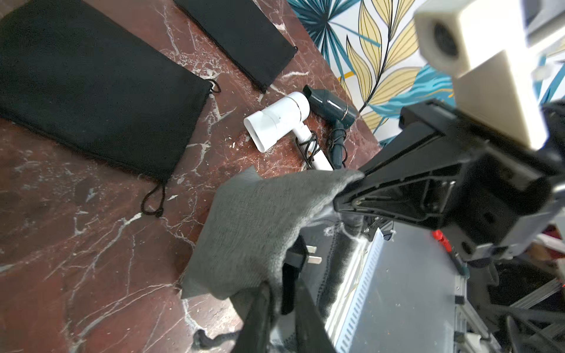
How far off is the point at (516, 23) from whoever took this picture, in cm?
7.7 cm.
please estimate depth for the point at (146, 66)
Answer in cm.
33.0 cm.
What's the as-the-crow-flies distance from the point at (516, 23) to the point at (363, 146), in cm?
61.2 cm.
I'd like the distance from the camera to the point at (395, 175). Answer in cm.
12.8 cm.
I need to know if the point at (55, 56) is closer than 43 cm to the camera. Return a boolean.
True
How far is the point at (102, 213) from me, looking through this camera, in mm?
256 mm.
